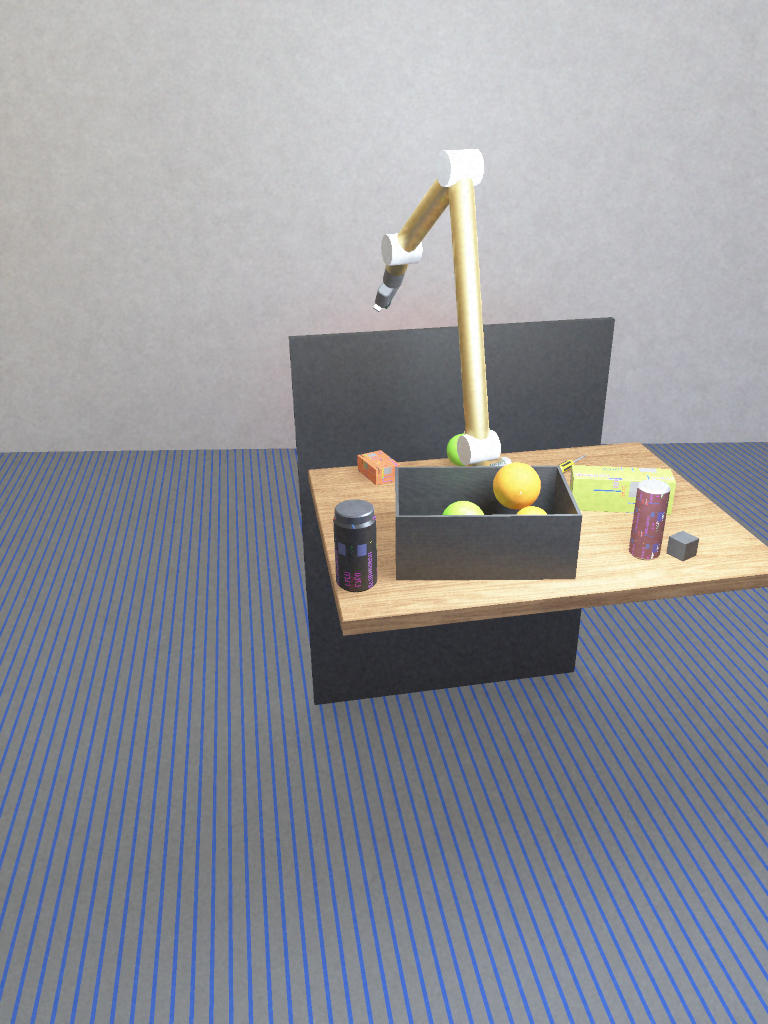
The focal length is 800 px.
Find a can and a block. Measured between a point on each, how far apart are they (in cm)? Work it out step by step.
Can: pixel (649, 519), depth ~ 135.5 cm
Block: pixel (682, 545), depth ~ 137.9 cm
Offset across the image ~ 7.9 cm
Depth offset = 137.9 - 135.5 = 2.4 cm
Total distance = sqrt(offset across the image**2 + depth offset**2) = sqrt(7.9**2 + 2.4**2) = 8.3 cm
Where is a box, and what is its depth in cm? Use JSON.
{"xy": [377, 467], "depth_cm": 167.6}
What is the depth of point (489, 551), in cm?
132.0
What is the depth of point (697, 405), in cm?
397.8
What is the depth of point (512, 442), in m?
2.067
